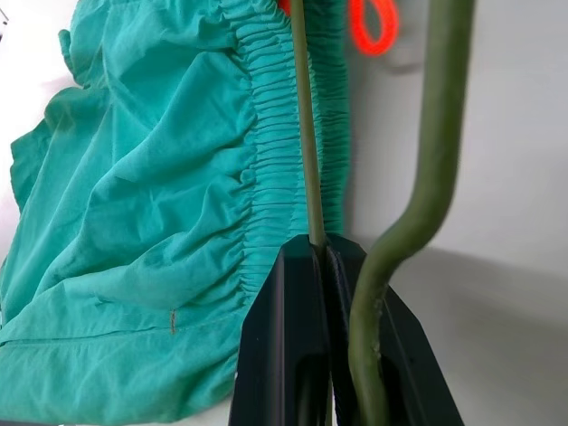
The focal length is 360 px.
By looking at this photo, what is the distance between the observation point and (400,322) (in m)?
0.065

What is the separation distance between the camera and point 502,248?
0.314ft

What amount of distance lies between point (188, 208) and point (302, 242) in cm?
5.9

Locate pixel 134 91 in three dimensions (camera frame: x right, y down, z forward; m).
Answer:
(-0.067, -0.055, 0.159)

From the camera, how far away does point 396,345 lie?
0.062 m

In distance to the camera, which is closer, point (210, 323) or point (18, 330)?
point (210, 323)

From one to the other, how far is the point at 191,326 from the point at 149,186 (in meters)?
0.056

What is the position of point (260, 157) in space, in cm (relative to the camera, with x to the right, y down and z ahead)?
(-0.7, -1.7, 11.1)

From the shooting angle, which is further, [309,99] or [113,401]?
[113,401]

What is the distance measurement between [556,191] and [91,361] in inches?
6.53

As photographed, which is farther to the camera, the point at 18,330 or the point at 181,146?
the point at 18,330

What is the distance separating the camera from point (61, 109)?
257 millimetres

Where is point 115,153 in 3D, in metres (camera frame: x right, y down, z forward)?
(-0.083, -0.029, 0.174)

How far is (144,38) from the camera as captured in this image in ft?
0.454

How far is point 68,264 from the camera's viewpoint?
169mm

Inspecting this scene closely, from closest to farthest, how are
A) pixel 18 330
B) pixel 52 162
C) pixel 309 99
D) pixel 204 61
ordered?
pixel 309 99 < pixel 204 61 < pixel 18 330 < pixel 52 162

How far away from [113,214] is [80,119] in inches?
5.71

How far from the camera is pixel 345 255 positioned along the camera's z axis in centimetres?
7.5

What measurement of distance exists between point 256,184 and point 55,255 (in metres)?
0.169

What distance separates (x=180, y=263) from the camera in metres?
0.112

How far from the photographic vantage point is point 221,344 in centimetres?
10.3

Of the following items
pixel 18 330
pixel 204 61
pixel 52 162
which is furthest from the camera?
pixel 52 162

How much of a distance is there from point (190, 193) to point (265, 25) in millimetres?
61
